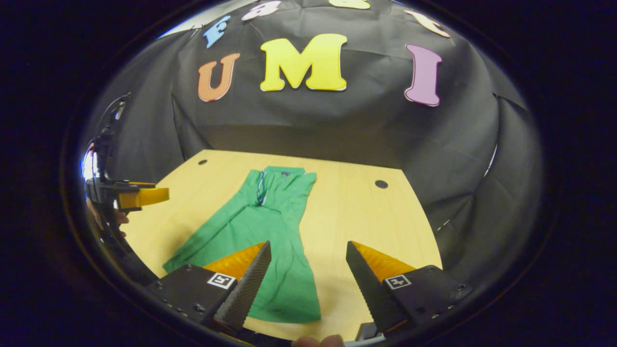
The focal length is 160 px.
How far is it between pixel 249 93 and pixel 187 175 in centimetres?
51.4

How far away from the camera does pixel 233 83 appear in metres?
0.52

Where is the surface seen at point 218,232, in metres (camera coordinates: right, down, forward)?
(-0.237, 0.163, 0.329)

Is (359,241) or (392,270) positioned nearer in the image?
(392,270)

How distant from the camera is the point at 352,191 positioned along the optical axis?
20.28 inches

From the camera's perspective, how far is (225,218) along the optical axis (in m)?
0.37

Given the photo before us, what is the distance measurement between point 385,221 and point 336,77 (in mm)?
562

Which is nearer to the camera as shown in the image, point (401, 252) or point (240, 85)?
point (401, 252)

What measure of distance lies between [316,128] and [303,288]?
23.45 inches

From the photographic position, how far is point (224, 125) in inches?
26.20

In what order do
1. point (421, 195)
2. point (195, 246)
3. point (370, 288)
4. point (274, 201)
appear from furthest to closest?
point (421, 195)
point (274, 201)
point (195, 246)
point (370, 288)

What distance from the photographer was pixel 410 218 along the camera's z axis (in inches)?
15.39

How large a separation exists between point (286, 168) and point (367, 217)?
37.6cm

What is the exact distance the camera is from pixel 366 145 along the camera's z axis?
0.60 metres

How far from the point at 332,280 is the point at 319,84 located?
26.07 inches

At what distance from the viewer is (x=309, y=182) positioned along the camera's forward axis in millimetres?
532

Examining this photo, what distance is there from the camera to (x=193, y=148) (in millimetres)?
827

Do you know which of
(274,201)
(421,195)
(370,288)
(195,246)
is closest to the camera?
(370,288)

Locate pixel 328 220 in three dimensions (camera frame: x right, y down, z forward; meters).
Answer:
(0.050, 0.132, 0.403)

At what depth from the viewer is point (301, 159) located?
70.9 centimetres

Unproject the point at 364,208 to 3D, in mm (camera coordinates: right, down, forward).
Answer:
(166, 107, 442)

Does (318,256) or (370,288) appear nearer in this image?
(370,288)

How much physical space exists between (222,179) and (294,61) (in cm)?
59.5
